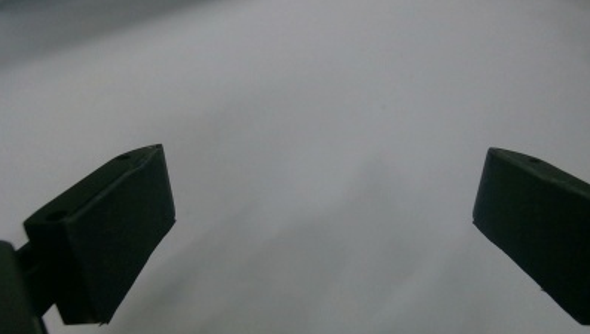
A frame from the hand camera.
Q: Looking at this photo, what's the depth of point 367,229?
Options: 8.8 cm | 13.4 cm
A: 13.4 cm
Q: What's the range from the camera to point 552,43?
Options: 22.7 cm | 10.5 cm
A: 22.7 cm
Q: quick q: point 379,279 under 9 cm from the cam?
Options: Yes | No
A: No
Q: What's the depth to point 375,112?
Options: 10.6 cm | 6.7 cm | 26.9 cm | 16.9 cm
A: 16.9 cm
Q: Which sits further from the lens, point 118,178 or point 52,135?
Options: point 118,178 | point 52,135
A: point 52,135
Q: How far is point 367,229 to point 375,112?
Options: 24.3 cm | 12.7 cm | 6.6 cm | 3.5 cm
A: 6.6 cm
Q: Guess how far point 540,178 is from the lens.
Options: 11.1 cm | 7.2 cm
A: 7.2 cm
